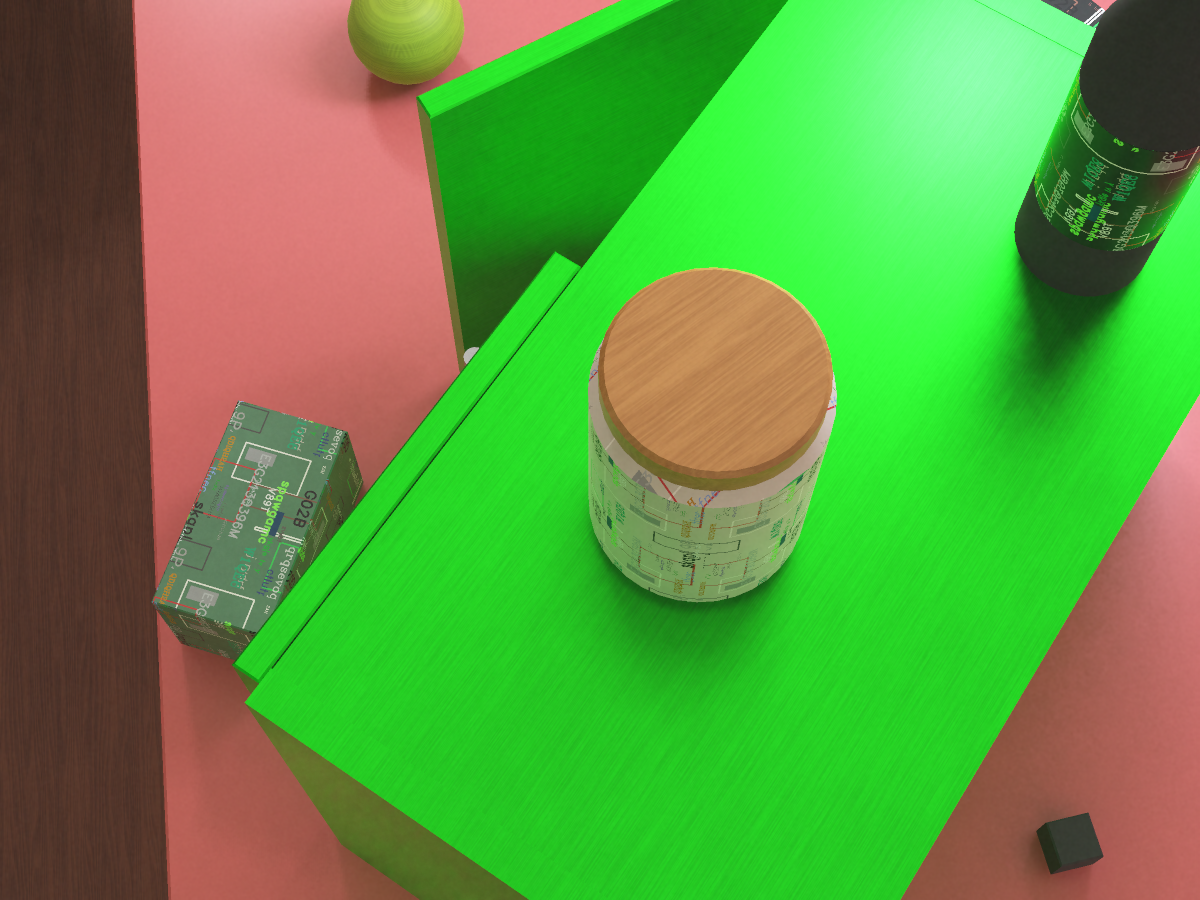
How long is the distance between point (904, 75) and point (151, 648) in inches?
52.83

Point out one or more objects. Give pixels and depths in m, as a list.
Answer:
- cube [1069,843]: 0.947 m
- jar [707,432]: 0.606 m

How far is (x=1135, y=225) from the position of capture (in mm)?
719

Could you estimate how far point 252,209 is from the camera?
3.710 feet

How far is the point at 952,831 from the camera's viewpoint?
0.974 metres

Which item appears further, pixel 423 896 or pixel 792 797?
pixel 423 896

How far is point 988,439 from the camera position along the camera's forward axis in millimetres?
747

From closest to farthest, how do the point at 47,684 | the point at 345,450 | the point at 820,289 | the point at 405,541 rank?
1. the point at 405,541
2. the point at 820,289
3. the point at 345,450
4. the point at 47,684

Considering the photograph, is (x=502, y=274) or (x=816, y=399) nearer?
(x=816, y=399)

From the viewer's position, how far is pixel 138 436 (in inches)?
80.20

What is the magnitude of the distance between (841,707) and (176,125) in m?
0.668

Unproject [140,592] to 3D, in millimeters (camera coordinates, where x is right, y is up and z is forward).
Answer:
(-511, -159, 1962)

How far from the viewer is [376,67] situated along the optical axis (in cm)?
113.2

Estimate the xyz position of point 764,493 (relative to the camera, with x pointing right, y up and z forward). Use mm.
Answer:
(58, -15, 618)

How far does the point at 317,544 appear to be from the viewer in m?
0.991

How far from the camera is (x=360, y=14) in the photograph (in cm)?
111.9

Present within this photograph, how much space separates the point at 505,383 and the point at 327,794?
206 mm

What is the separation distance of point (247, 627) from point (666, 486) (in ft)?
1.295
